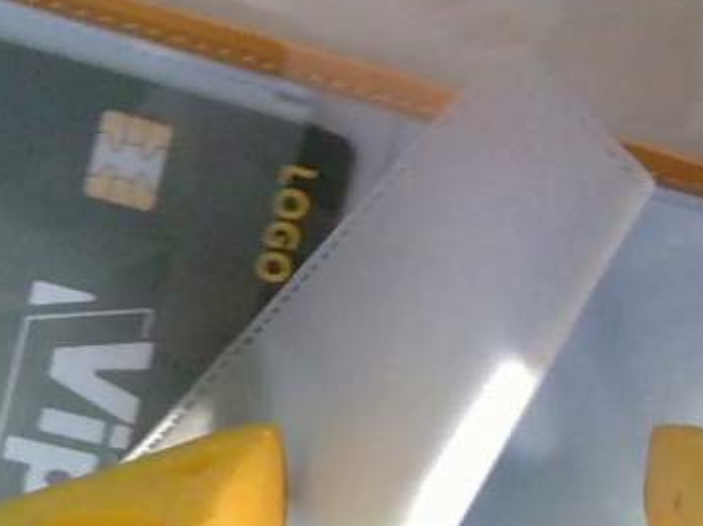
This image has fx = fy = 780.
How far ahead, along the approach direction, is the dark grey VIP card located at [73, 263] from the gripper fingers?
about 0.6 inches
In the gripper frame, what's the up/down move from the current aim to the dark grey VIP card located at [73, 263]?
0.7 inches up
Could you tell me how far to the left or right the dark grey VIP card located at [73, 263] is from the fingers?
2.0 inches left
